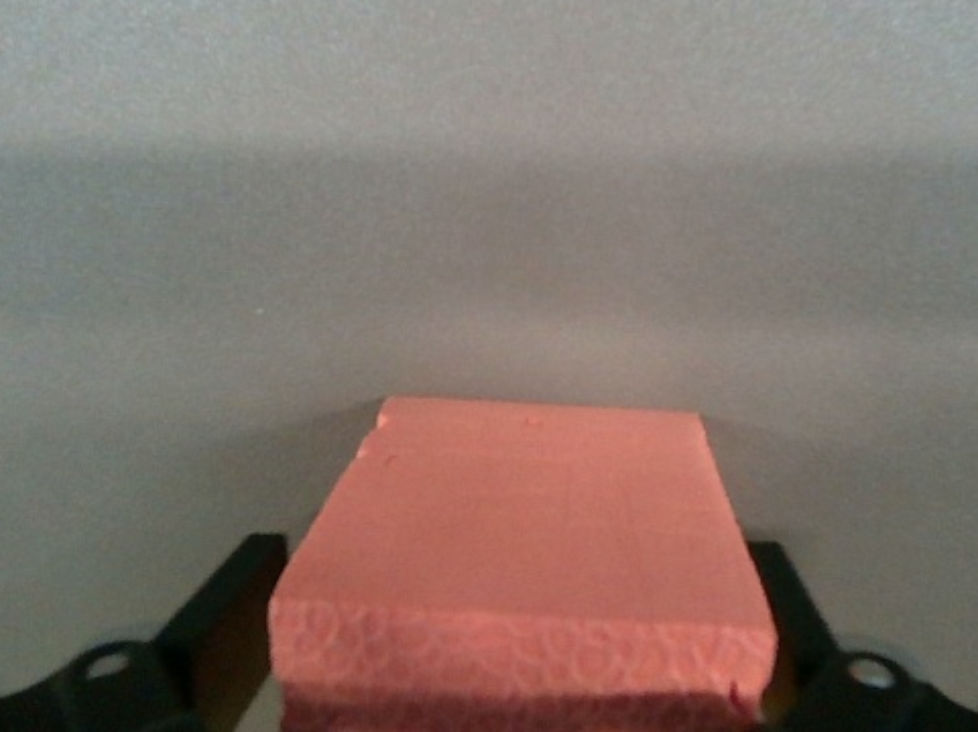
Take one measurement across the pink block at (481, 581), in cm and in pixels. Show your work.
Physical size: about 5.9 cm
Opposite edges: (279, 581), (759, 581)
Size in pixels = 759 - 279 = 480 px
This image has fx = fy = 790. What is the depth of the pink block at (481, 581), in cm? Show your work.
Depth = focal length * physical size / size in pixels = 790 * 5.9 / 480 = 9.7 cm
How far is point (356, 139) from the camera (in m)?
0.136
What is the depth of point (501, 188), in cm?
13.7
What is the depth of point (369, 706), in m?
0.094
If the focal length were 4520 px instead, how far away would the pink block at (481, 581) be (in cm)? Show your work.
Depth = focal length * physical size / size in pixels = 4520 * 5.9 / 480 = 55.6 cm
